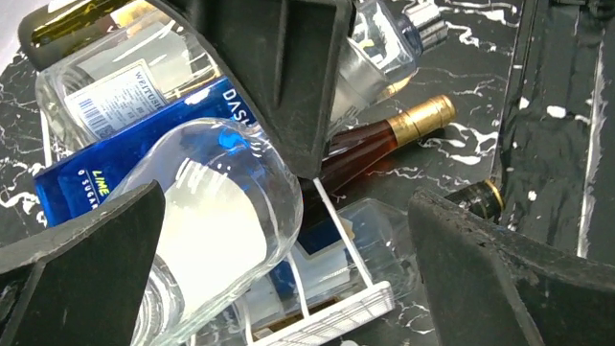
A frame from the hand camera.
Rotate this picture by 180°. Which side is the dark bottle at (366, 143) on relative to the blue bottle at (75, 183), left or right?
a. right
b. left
b
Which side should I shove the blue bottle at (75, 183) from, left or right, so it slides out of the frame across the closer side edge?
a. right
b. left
a
